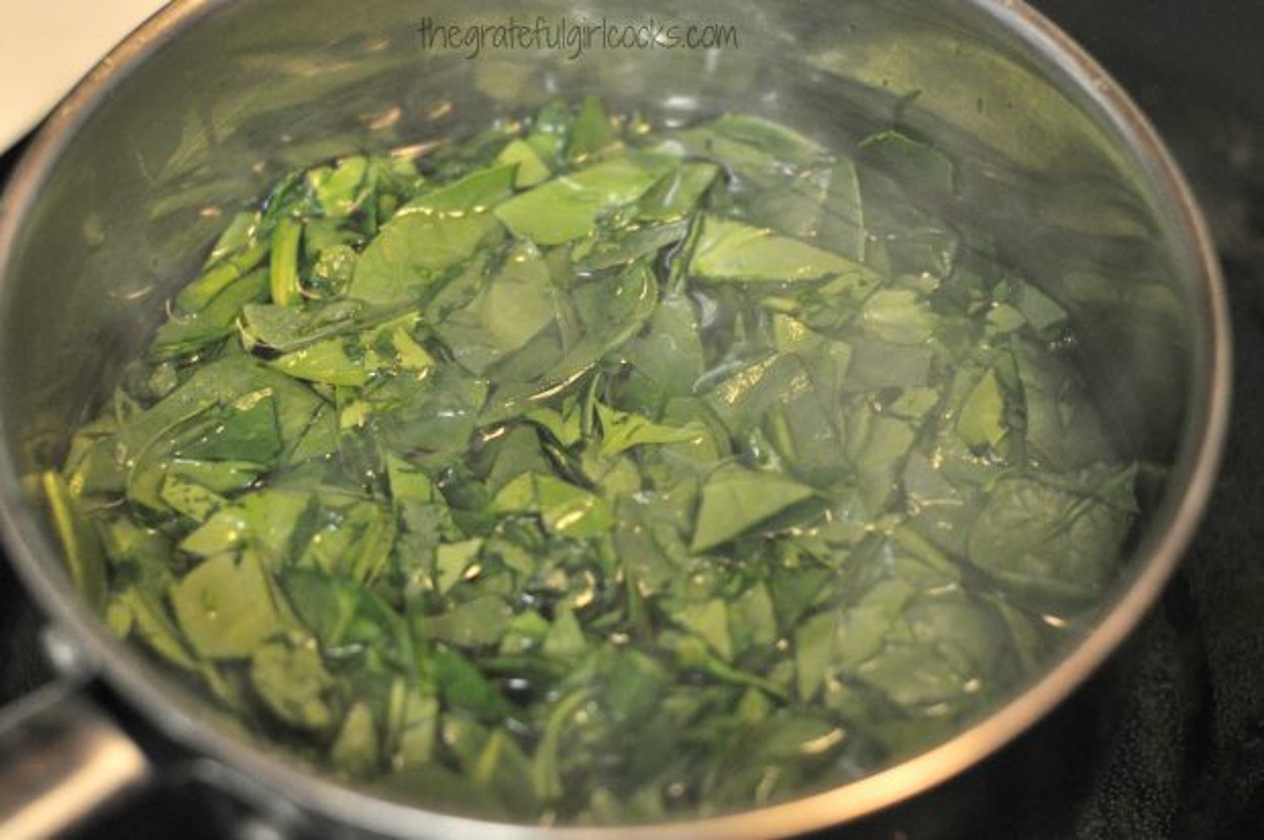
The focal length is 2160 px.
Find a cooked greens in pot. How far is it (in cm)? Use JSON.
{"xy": [598, 474], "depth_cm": 34.6}
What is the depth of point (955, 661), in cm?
32.4
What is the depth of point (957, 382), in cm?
36.3
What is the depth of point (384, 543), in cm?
33.6
